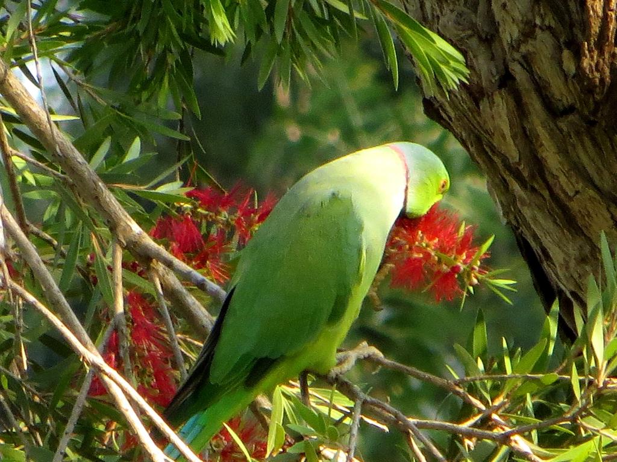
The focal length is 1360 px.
<question>Give the depth of the red flower cluster at <215, 228> relative to the camera. A rough figure will do. Write numbers in words.</question>
<answer>Nine hundred twenty-six millimetres</answer>
<question>Give the depth of the red bottlebrush flower at <434, 254> relative to the camera. A rough figure will do. Write numbers in words.</question>
<answer>Nine hundred twelve millimetres</answer>
<question>Give the depth of the green leaf at <595, 321> relative to the camera. A rough figure will do. Write numbers in words.</question>
<answer>Seven hundred twenty-two millimetres</answer>
